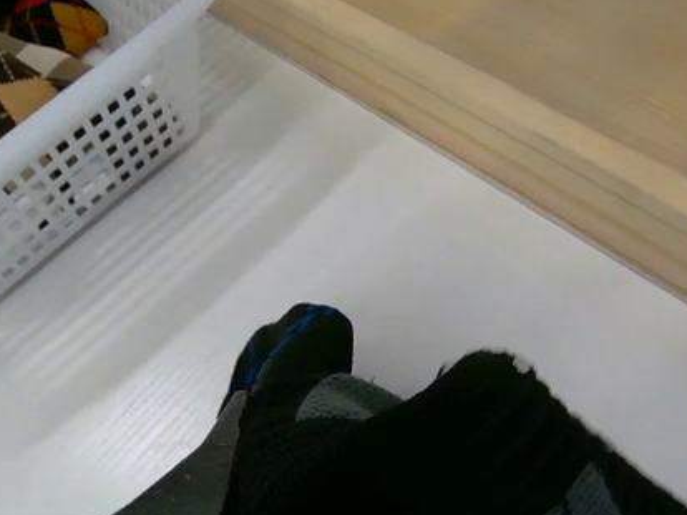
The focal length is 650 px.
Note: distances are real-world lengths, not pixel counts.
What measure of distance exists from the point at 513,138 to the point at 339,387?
0.221 metres

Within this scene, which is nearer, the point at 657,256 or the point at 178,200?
the point at 657,256

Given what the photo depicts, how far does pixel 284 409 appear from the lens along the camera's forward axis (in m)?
0.121

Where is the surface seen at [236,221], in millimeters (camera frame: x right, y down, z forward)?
(-60, -20, 360)

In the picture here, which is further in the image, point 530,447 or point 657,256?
point 657,256

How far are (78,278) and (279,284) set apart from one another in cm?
11.7

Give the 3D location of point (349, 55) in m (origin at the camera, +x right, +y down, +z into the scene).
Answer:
(0.002, -0.109, 0.365)

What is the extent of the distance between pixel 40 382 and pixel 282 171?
17.6cm

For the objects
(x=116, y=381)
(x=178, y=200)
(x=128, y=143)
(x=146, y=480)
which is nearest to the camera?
(x=146, y=480)

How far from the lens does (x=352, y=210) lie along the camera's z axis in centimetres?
35.6

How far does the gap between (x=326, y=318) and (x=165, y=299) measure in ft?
0.615

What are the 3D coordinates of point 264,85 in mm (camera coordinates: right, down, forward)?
(-50, -107, 414)

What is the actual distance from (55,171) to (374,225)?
0.165 metres

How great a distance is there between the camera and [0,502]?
29.0cm

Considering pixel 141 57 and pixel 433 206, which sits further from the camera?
pixel 433 206

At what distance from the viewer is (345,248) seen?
0.343 meters

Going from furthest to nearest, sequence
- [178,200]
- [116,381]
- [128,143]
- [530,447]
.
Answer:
[178,200], [128,143], [116,381], [530,447]

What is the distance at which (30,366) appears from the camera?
327 millimetres

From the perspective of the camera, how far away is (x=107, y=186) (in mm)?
355

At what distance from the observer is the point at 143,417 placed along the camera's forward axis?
1.001 ft

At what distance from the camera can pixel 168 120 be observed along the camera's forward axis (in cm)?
35.6

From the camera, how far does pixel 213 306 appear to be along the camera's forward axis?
1.094 ft

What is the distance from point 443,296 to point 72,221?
8.09 inches
